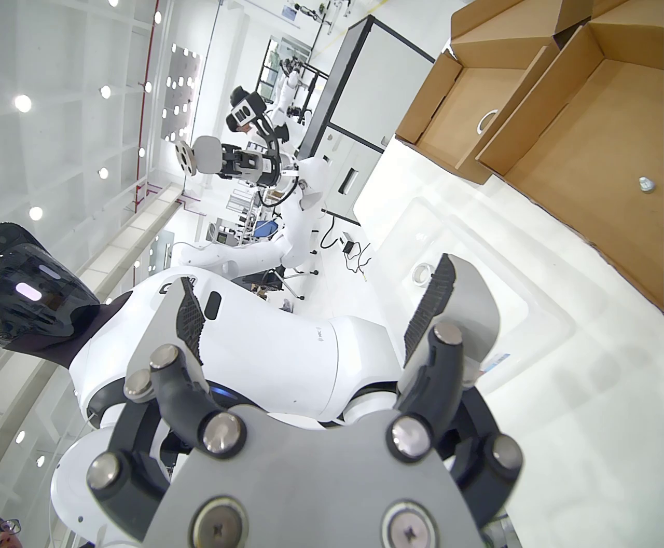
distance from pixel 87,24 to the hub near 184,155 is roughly 5.51 m
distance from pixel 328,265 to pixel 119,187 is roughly 4.98 m
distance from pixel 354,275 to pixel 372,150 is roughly 1.69 m
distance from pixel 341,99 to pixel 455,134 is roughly 0.55 m
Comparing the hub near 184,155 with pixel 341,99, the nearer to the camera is the hub near 184,155.
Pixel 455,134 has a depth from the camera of 0.53 m.
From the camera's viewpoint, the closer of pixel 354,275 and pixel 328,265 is pixel 354,275.
